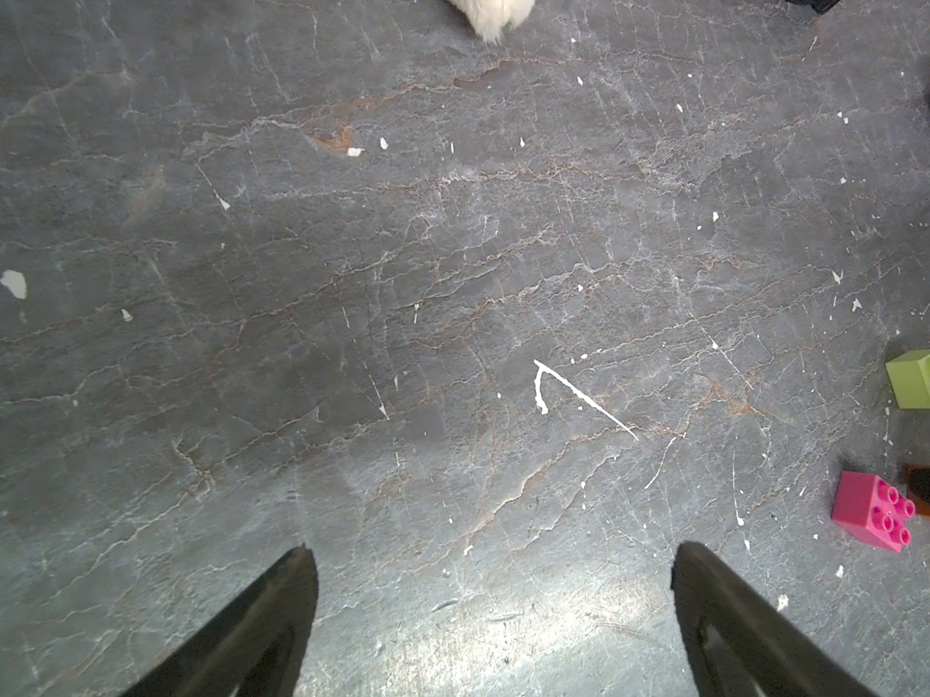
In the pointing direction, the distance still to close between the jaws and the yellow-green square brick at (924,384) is 17 cm.
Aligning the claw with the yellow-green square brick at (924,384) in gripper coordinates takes 29 cm to the right and 6 cm down.
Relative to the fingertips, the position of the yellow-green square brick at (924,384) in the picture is higher.
